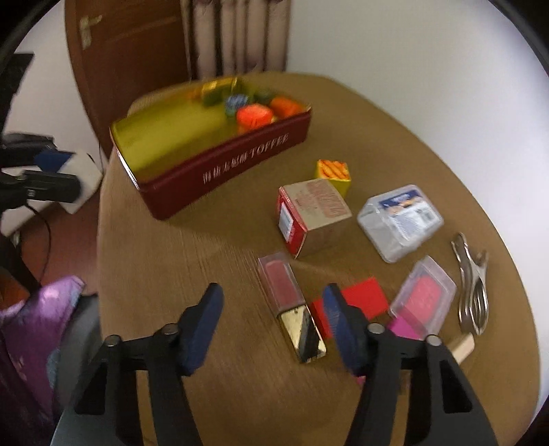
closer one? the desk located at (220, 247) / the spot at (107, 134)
the desk located at (220, 247)
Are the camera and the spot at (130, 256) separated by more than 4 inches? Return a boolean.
true
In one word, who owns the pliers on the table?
Unknown
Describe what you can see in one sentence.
Your black gripper fingers are over a rounded brown table holding a dark red open box with a yellowish inside, several small boxes and clear plastic containers, a marker-like item and a metal plier-like tool, with part of another robotic device at the left.
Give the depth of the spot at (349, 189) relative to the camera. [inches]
roughly 10.4 inches
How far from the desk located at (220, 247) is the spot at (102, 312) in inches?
roughly 6.1 inches
